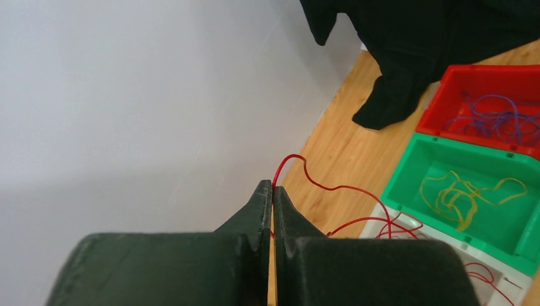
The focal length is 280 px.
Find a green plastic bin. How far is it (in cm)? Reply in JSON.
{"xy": [501, 232], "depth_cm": 35.8}
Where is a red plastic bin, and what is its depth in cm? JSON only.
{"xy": [479, 80], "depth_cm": 40.6}
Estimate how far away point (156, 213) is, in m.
0.561
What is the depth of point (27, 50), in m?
0.379
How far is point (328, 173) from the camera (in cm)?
60.9
